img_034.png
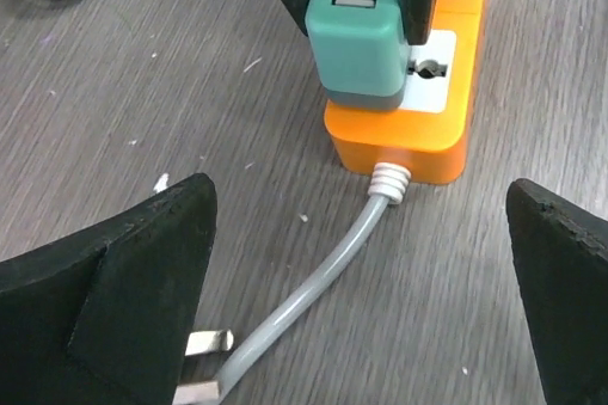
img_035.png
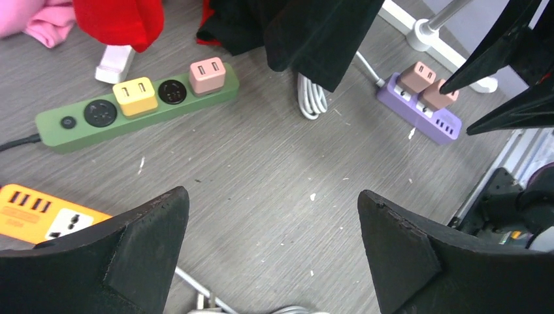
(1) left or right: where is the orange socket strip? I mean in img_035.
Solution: left
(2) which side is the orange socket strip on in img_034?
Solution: right
